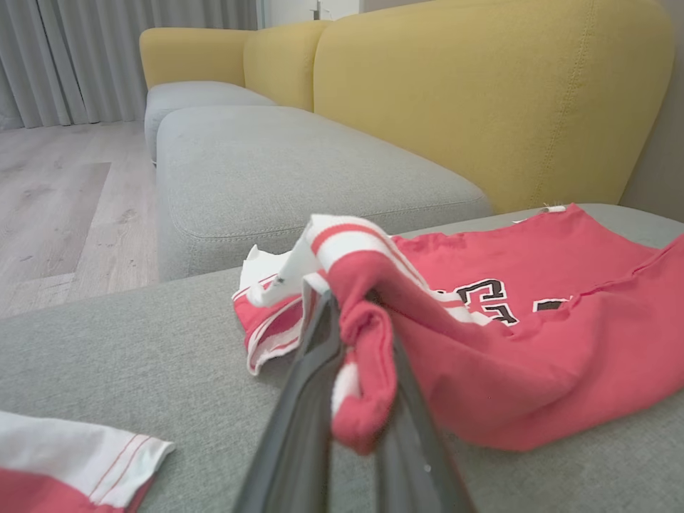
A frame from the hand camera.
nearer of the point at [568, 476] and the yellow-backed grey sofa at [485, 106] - the point at [568, 476]
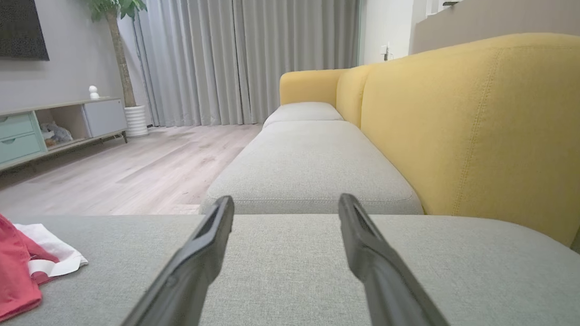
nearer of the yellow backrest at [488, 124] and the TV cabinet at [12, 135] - the yellow backrest
